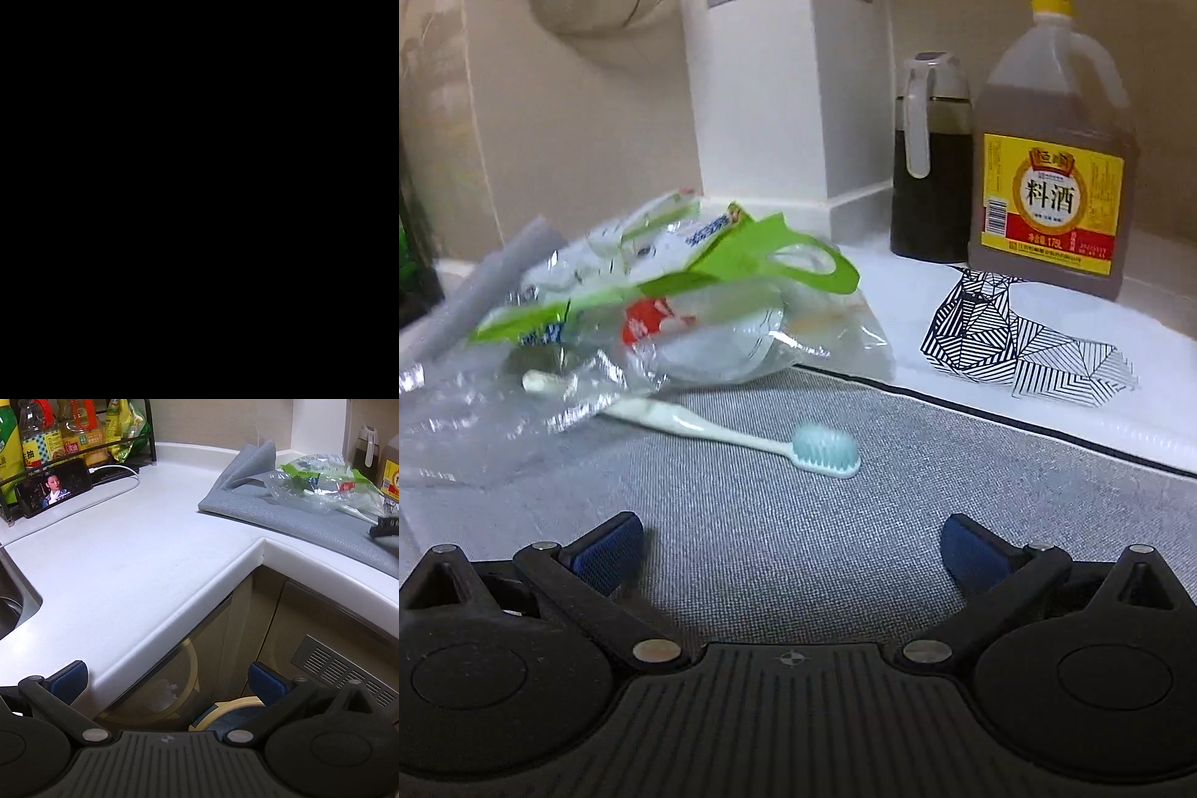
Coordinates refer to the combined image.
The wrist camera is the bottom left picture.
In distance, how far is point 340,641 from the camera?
12.72 inches

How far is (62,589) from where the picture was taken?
0.754 feet

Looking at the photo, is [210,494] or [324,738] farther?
[210,494]

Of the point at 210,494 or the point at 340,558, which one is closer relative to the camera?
the point at 340,558

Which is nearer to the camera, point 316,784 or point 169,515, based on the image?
point 316,784

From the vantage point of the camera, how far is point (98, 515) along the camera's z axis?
0.358 metres

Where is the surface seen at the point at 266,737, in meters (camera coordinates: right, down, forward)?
(0.021, 0.040, 0.062)

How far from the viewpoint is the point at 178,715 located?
1.247 ft

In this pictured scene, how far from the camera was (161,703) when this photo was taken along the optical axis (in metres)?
0.293

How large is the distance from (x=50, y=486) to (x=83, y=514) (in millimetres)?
136

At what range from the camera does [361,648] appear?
301mm

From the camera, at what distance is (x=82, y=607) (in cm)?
21.2

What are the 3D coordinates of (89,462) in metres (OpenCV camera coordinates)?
(-0.233, -0.305, 0.445)

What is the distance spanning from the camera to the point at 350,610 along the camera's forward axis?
11.23 inches

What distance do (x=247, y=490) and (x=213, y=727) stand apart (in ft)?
1.482

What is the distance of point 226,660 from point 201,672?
0.108 m

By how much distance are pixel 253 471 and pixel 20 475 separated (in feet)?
1.447

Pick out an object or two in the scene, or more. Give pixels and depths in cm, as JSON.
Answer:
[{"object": "propped phone", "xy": [53, 488], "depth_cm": 39.8}, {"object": "yellow-rimmed trash bin", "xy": [230, 709], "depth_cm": 47.3}, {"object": "sink", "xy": [2, 572], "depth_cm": 27.7}, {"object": "bottle rack", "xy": [152, 443], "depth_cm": 54.2}]
